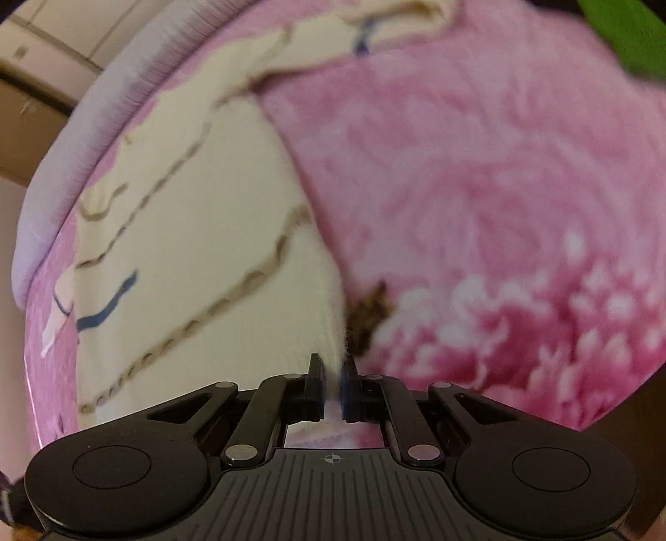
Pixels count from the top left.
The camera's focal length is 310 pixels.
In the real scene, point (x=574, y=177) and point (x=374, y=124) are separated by 14.9 centimetres, point to point.
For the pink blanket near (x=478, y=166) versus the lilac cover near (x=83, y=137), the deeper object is the lilac cover.
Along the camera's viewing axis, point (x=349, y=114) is 22.3 centimetres out.
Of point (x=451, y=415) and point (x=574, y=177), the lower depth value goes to point (x=451, y=415).
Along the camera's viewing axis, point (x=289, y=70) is 27.9 centimetres out.
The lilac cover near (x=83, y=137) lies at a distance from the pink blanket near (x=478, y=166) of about 93.1 centimetres.
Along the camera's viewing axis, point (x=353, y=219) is 19.7 centimetres out.
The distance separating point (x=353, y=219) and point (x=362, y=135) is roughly 7.3 centimetres.
